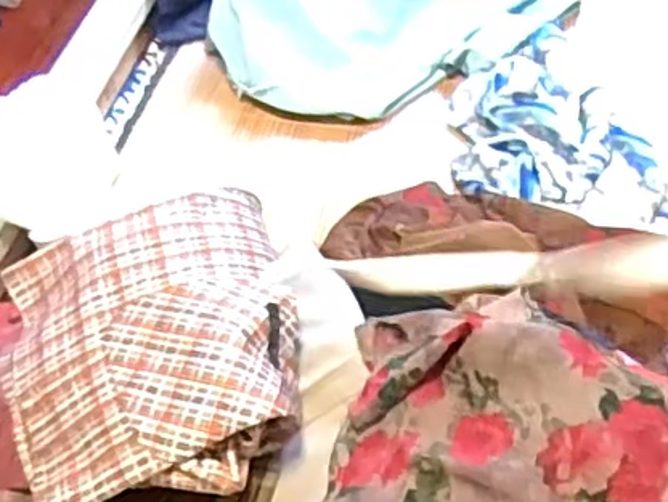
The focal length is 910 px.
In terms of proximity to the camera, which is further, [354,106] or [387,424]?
[354,106]

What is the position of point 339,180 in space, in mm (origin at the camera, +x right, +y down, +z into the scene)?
(7, -77, 1003)

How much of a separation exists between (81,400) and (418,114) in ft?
1.762

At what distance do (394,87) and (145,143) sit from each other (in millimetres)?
292

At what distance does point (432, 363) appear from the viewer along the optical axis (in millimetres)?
672

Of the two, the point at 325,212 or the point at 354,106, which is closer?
the point at 325,212

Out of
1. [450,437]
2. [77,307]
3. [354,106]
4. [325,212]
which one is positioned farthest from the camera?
[354,106]

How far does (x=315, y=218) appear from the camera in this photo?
3.125 feet

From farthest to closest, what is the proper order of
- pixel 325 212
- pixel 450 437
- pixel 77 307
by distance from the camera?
pixel 325 212, pixel 77 307, pixel 450 437

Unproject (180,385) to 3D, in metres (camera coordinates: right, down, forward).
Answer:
(-0.111, 0.099, 0.672)

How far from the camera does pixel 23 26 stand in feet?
6.721

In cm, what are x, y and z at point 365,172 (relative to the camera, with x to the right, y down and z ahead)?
(3.6, -8.7, 101.0)

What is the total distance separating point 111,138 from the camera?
3.462ft

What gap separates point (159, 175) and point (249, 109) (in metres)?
0.134

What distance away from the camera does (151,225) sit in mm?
778

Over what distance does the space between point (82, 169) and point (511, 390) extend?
22.23 inches

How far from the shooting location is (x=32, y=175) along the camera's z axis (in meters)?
0.961

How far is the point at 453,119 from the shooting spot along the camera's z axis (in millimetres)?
1043

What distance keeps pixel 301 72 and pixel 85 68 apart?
24.2 cm

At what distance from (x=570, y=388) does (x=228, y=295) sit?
0.274m

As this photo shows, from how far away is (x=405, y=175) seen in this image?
1002mm

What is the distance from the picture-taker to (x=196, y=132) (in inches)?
40.95
